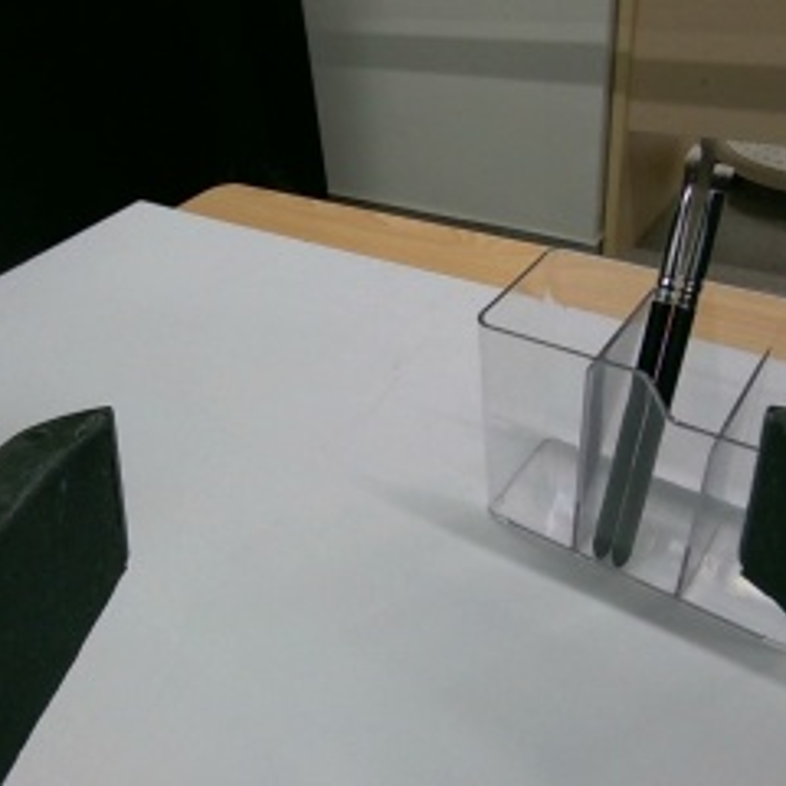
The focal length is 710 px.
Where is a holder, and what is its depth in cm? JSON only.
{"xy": [597, 450], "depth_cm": 24.5}
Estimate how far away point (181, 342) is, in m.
0.452
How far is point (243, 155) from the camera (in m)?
1.605
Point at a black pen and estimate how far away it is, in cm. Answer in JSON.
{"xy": [705, 181], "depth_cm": 23.9}
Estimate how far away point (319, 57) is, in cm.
169.0
